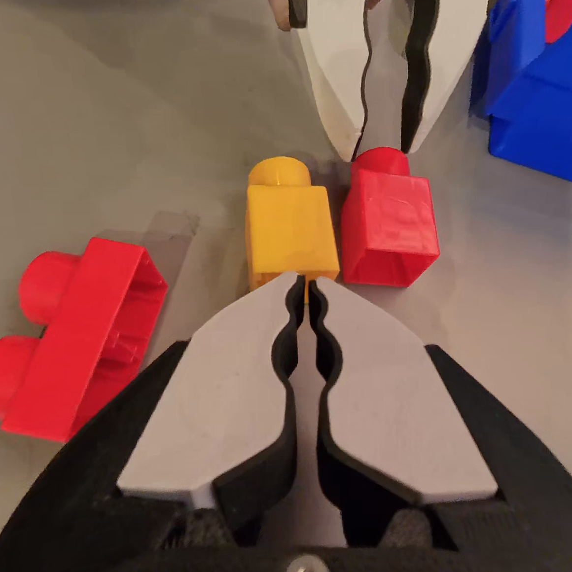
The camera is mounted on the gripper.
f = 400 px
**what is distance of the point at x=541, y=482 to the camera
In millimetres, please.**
About 62mm

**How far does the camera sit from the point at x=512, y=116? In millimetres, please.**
About 195mm

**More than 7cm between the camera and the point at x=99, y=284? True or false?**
True

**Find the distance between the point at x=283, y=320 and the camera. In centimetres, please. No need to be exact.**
About 10cm

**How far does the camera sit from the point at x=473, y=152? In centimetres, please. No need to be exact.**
About 22cm

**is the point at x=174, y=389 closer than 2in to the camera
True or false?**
False

